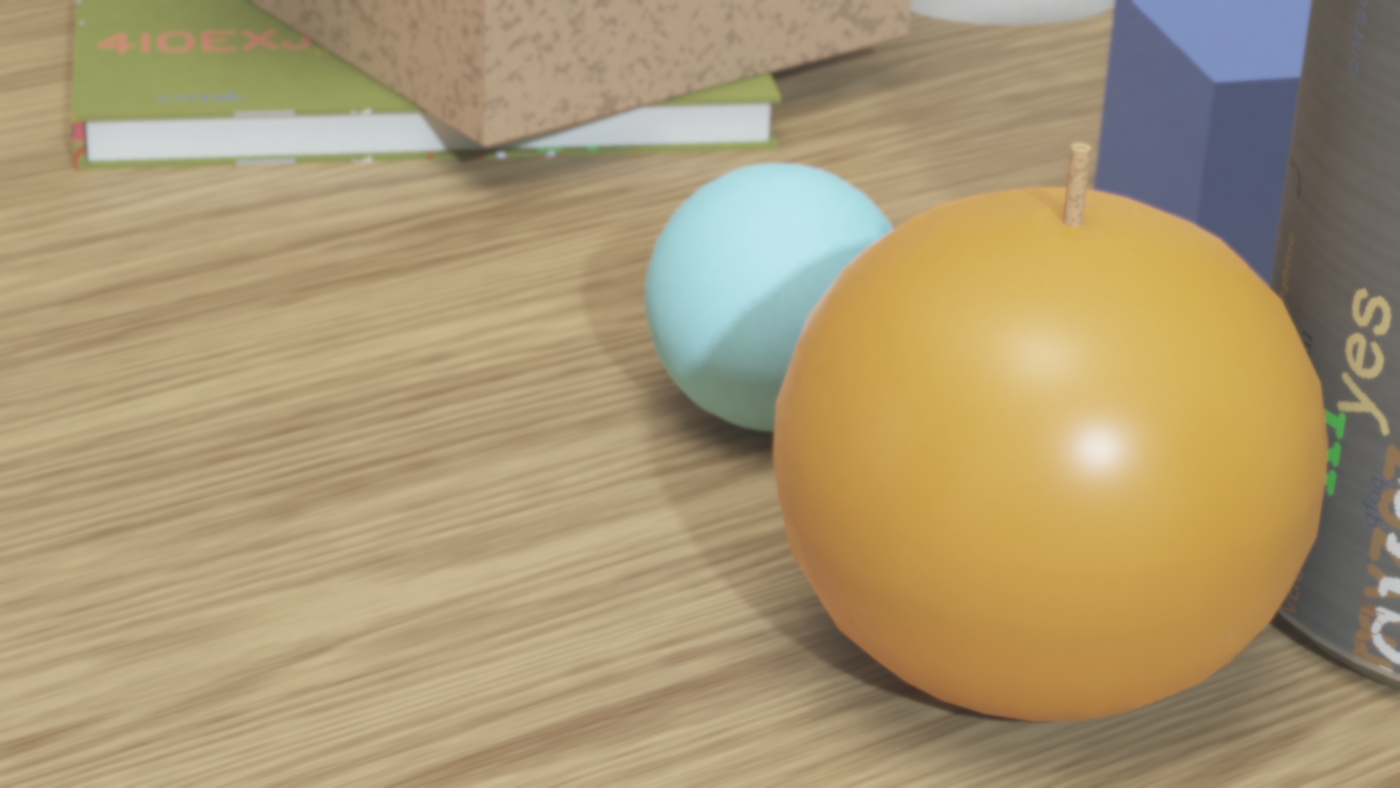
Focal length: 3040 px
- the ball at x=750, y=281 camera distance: 43.5 centimetres
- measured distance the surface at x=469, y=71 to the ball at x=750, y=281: 10.3 centimetres
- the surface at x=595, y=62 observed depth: 52.8 centimetres
